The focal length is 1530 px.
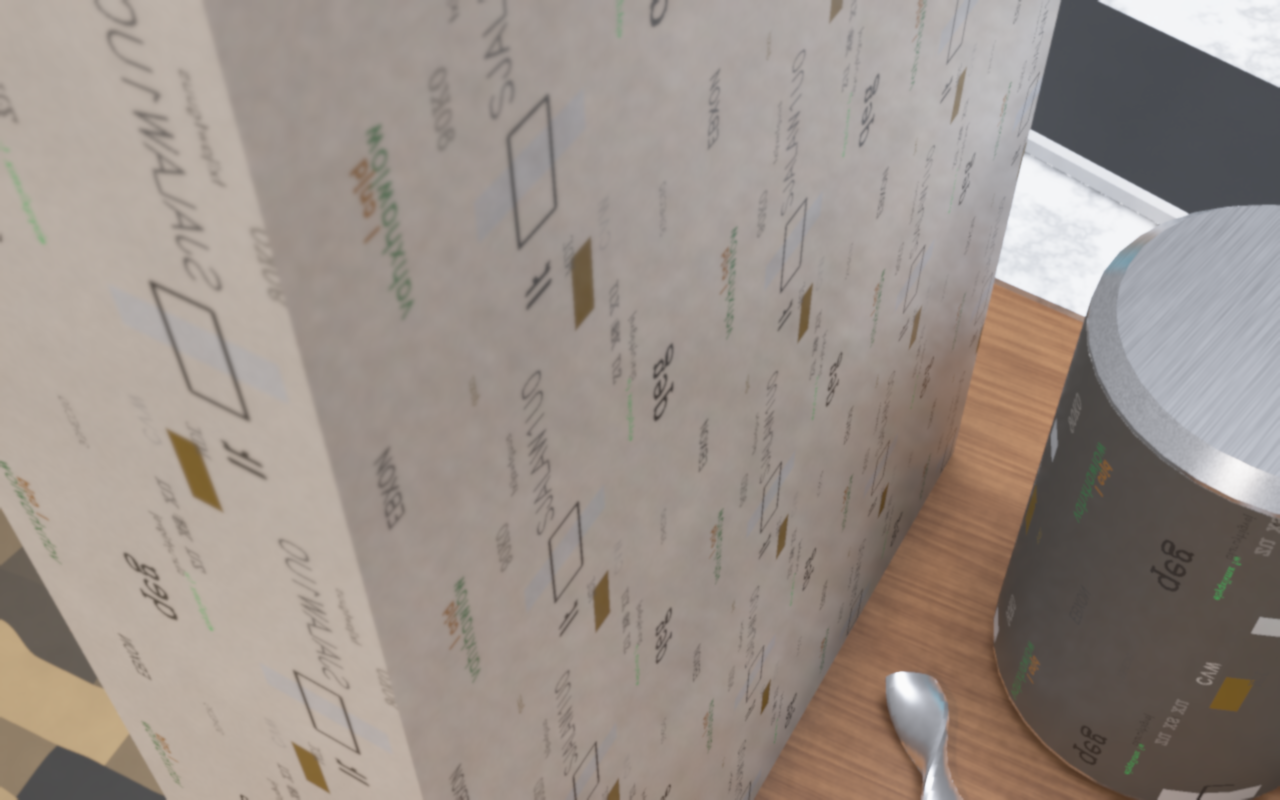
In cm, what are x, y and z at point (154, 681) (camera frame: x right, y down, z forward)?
(-5.6, 3.3, 17.7)

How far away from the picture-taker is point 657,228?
5.91 inches

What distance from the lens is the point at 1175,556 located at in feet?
0.861

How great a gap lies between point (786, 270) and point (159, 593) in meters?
0.086

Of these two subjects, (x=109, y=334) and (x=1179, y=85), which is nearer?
(x=109, y=334)

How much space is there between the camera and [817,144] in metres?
0.185

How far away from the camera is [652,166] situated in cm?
14.3

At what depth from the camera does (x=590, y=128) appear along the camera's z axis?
0.128 m

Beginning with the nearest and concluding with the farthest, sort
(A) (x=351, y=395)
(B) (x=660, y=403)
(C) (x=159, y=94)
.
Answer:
(C) (x=159, y=94), (A) (x=351, y=395), (B) (x=660, y=403)

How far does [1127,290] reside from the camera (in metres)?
0.269

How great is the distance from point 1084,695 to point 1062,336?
13.1cm

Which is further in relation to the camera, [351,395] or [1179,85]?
[1179,85]

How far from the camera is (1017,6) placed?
9.91 inches

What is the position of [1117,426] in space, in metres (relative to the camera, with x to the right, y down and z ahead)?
(0.081, 0.004, 0.259)

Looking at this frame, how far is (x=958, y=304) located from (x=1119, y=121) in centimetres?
17.1

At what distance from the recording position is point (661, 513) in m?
0.188

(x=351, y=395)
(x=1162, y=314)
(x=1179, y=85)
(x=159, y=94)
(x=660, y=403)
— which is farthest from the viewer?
(x=1179, y=85)

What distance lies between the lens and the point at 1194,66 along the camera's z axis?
46.6cm

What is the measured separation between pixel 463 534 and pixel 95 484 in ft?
0.114

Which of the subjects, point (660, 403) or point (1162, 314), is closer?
point (660, 403)

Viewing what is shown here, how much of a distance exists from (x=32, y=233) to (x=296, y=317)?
0.083 feet

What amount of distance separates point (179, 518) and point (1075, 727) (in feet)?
0.753

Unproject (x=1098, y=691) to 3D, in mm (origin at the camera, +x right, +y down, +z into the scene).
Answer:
(91, 58, 302)
